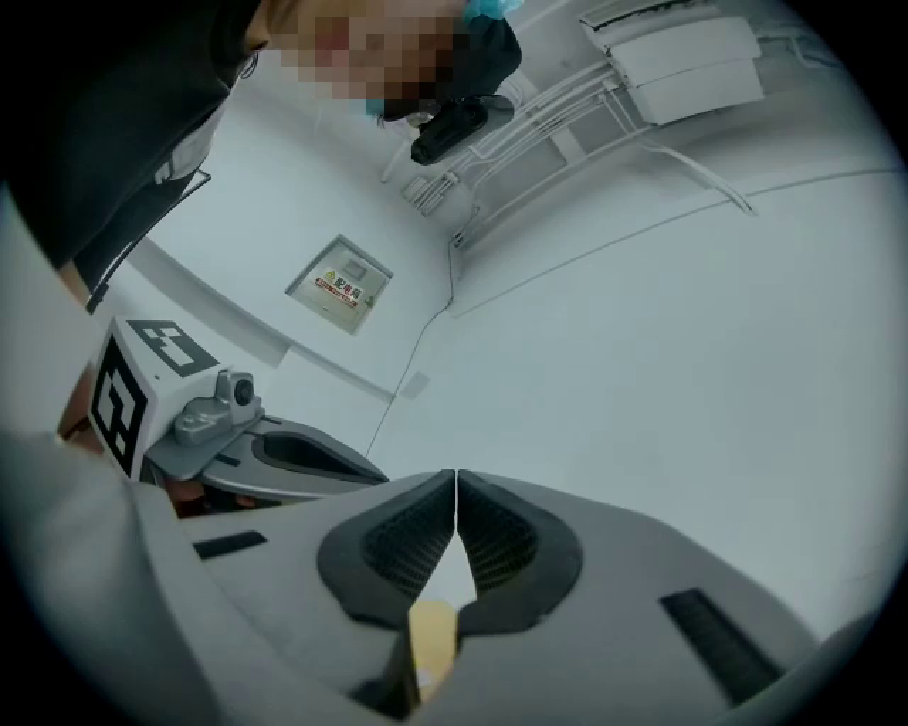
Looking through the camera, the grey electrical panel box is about 1.23 m away.
